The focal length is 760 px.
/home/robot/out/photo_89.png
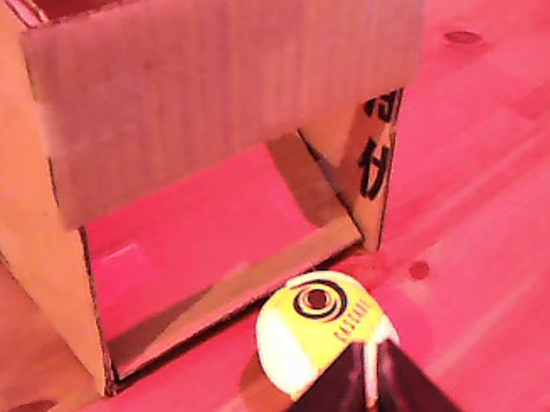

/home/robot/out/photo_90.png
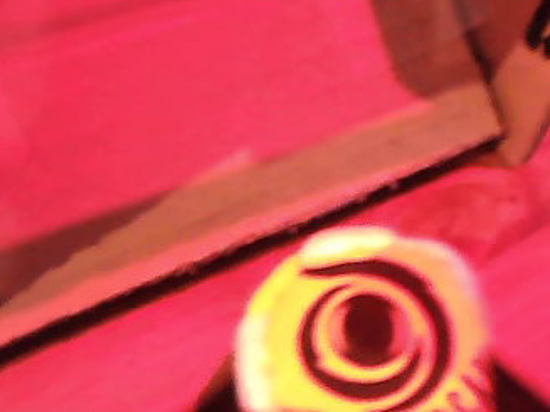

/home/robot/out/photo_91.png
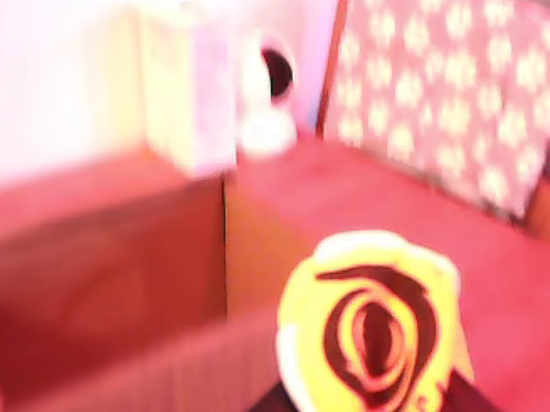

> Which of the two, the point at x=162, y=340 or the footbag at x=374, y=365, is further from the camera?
the point at x=162, y=340
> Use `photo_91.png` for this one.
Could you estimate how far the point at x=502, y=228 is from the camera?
67.9 centimetres
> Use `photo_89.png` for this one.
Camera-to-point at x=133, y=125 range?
23.9 centimetres
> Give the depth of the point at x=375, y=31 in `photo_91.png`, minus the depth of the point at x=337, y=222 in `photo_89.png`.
43.1 centimetres
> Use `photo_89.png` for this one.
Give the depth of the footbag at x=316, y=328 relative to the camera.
28.7 centimetres
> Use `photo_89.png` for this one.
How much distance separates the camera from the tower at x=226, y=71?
24.9 centimetres
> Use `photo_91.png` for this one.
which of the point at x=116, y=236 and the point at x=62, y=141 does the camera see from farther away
the point at x=62, y=141
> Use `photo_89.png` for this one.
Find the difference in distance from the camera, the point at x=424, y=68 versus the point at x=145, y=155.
25.4 centimetres
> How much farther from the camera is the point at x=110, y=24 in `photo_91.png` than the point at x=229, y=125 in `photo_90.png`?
58.5 centimetres
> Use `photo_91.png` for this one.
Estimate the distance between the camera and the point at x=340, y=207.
71.0 centimetres
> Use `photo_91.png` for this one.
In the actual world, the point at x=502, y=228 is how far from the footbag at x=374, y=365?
61.3 centimetres
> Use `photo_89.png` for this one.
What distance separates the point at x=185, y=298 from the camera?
33.8 centimetres
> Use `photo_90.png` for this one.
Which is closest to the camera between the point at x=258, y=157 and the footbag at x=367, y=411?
the footbag at x=367, y=411
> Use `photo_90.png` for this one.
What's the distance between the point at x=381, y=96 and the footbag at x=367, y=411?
8.7 centimetres
